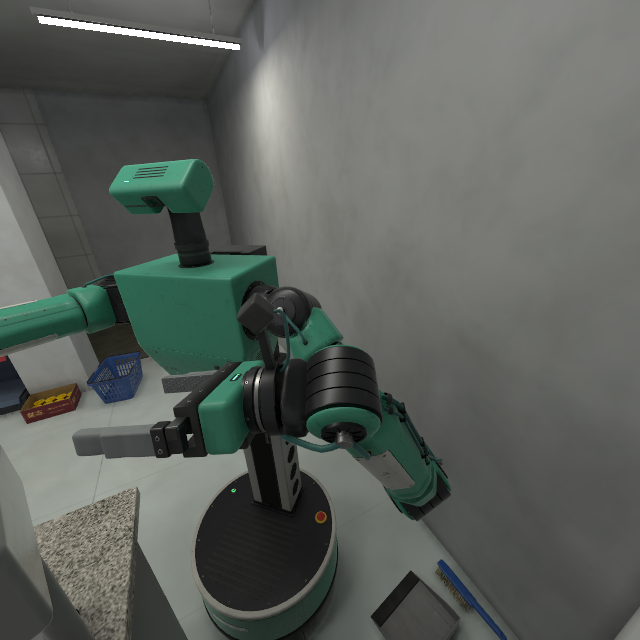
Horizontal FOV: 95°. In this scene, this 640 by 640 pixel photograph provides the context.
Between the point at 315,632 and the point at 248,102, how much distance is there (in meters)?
3.13

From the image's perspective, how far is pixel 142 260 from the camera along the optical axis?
3905 mm

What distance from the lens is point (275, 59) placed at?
5.594 ft

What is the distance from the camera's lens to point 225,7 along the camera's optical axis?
1.83 metres

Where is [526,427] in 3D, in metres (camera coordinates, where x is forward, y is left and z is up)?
(0.836, -0.587, -0.306)

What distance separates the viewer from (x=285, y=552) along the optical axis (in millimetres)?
1099

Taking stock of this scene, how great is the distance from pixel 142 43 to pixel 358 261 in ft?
8.11

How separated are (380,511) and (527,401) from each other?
3.386 ft

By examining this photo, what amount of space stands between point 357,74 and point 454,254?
0.81m

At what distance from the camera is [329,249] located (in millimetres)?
1648

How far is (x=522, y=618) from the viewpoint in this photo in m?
1.01

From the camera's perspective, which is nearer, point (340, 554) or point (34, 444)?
point (340, 554)

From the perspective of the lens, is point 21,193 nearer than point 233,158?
Yes

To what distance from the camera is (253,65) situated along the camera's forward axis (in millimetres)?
2021

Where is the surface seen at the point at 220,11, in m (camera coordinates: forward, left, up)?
(1.866, 0.631, 1.958)

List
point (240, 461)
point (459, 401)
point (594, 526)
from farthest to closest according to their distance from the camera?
point (240, 461) → point (459, 401) → point (594, 526)

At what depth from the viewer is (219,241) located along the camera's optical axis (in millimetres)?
4253

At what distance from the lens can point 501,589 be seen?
1.07 meters

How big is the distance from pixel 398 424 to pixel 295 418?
0.12m

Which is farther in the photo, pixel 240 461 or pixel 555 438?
pixel 240 461

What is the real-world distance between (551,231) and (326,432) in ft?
2.41

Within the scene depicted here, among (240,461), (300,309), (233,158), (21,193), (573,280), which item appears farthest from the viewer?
(233,158)

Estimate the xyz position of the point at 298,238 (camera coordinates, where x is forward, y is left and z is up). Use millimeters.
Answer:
(2010, 147, 557)
